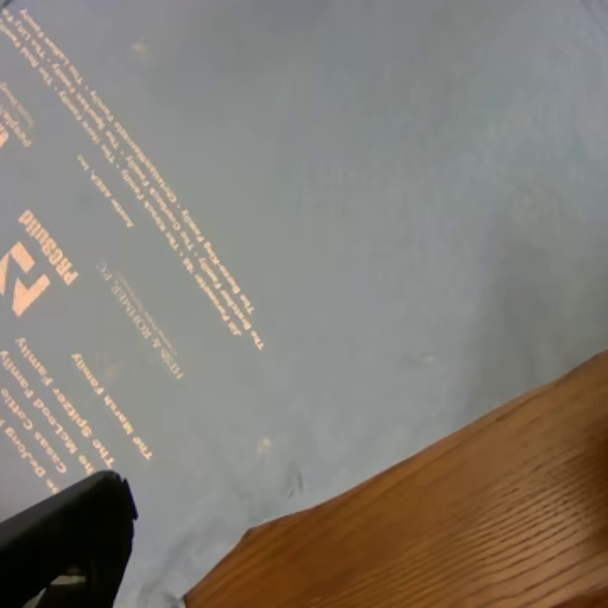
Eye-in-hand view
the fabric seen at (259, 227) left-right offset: Left by 3 inches
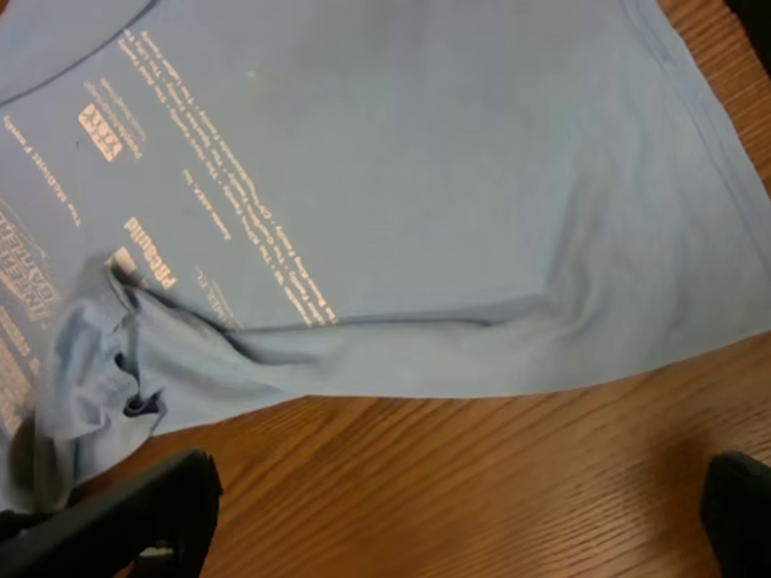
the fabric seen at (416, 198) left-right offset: Left by 1 inch
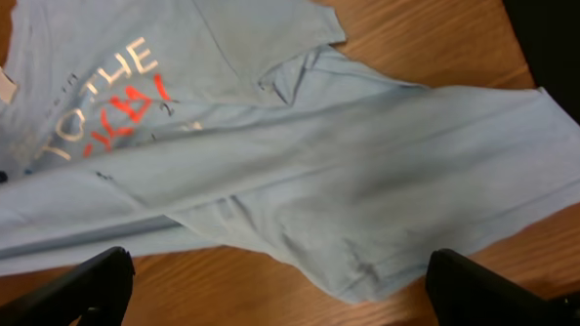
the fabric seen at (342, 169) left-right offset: Right by 2 inches
